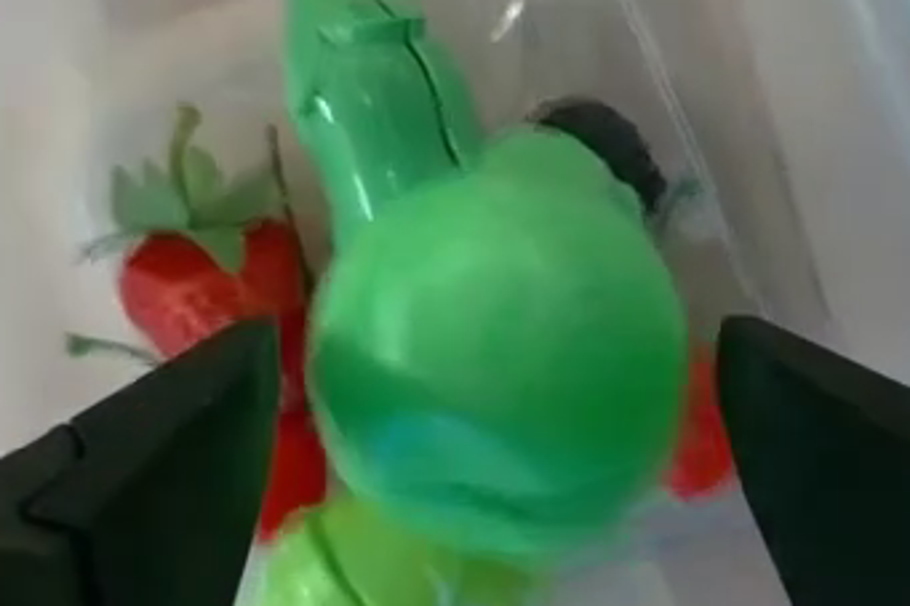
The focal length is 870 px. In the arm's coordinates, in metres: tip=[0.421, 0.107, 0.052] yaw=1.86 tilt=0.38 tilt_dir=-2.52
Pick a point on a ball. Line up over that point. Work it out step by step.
Ball: at (500, 351)
Spot straight below the gripper: (519, 361)
Offset right in the picture ≈ -0.001 m
Offset up in the picture ≈ 0.002 m
Picture right, in the arm's axes = (cos(yaw), sin(yaw)) = (cos(1.86), sin(1.86)) = (-0.285, 0.958)
Picture up, in the arm's axes = (-sin(yaw), cos(yaw)) = (-0.958, -0.285)
Move = offset right × picture right + offset up × picture up = -0.001 × (-0.285, 0.958) + 0.002 × (-0.958, -0.285) = (-0.002, -0.002) m
Target = tip + move = (0.421, 0.107) + (-0.002, -0.002) = (0.419, 0.105) m
Length of the move = √((-0.002)² + (-0.002)²) = 0.003 m
Lined up already (within 0.02 m)? 0.003 < 0.02, so yes
